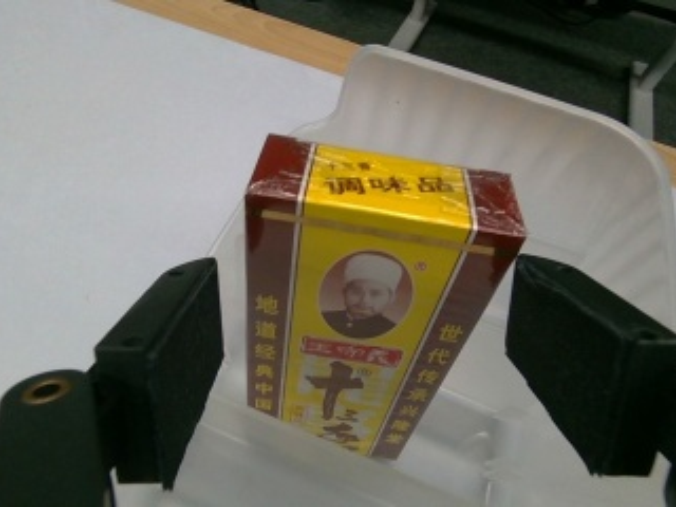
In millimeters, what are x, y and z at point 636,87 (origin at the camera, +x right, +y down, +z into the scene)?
(973, -541, 1509)

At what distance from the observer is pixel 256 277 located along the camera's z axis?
3.65 inches

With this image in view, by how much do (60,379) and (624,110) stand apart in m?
1.778

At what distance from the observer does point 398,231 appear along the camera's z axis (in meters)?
0.096

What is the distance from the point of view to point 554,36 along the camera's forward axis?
1667mm

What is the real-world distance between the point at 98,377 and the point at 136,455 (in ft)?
0.042

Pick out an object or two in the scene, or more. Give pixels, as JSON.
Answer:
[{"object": "clear plastic tray", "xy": [514, 117]}]

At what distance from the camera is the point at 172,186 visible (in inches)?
9.97

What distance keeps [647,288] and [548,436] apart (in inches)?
3.49

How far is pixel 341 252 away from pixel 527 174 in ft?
0.444

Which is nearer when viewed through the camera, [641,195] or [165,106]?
[641,195]

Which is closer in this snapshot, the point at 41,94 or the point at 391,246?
the point at 391,246

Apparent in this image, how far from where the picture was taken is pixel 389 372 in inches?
5.18

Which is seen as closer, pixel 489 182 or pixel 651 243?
pixel 489 182

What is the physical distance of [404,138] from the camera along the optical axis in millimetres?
207

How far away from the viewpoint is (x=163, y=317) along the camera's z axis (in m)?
0.071

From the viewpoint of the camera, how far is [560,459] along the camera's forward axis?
0.203m

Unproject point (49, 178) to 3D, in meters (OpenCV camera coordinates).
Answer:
(-0.158, -0.041, 0.245)
